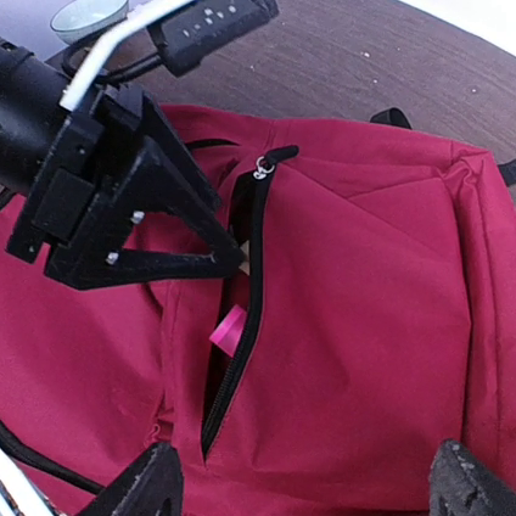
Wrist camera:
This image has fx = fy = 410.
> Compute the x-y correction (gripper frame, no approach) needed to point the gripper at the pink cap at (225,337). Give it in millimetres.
left: 42 mm, then down: 51 mm
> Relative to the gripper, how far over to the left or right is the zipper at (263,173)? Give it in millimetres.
left: 26 mm
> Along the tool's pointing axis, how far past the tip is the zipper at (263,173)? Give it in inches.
~8.3 in
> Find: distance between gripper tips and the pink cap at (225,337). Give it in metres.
~0.137 m
